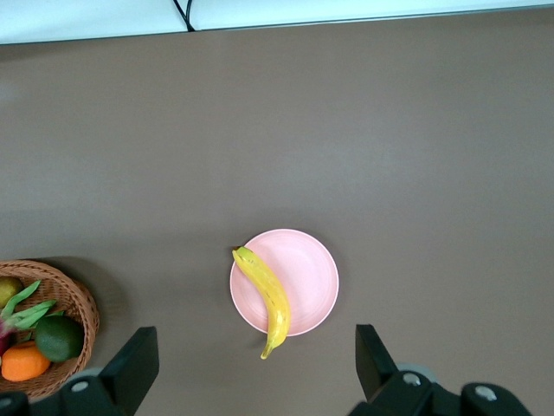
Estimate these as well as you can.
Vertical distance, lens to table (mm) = 623
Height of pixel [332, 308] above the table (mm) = 22
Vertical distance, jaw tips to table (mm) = 462
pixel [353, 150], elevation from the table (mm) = 0
